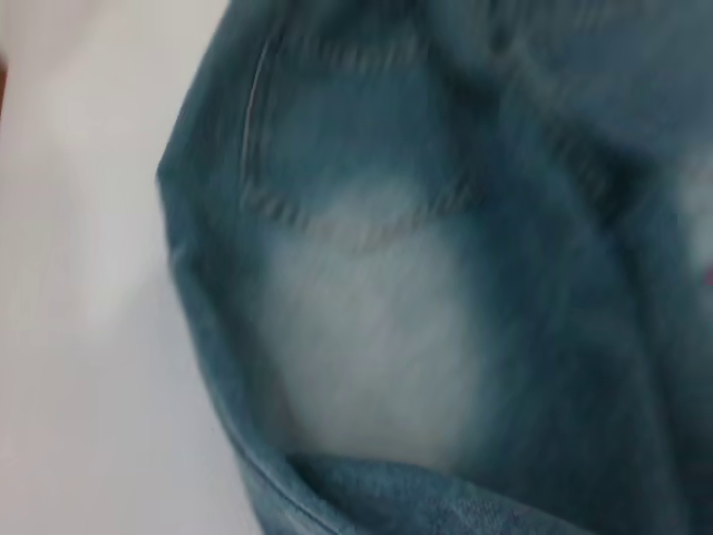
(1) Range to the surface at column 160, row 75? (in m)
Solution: roughly 0.415 m
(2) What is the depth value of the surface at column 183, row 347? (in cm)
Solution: roughly 29.9 cm
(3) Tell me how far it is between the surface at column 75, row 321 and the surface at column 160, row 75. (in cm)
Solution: roughly 17.6 cm
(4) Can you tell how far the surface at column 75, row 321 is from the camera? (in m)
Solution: roughly 0.312 m
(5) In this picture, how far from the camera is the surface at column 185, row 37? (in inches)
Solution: roughly 17.1 in
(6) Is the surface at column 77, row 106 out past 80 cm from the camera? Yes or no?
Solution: no
